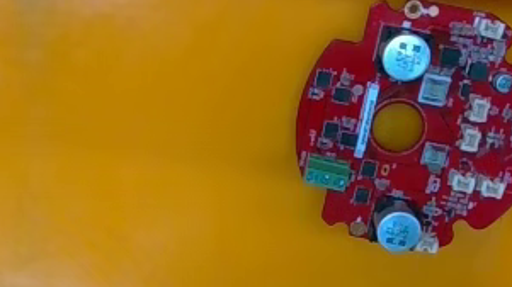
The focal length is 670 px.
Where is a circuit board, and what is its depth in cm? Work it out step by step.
Location: (483, 133)
Edges: (399, 250), (444, 4)
Apparent span = √((444 − 399)² + (250 − 4)²) = 250 px
Actual span ≈ 8.8 cm
Depth = focal length × actual span / apparent span = 670 × 8.8 / 250 = 23.6 cm
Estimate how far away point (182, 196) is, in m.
0.259
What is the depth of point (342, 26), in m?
0.239
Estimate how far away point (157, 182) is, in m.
0.257
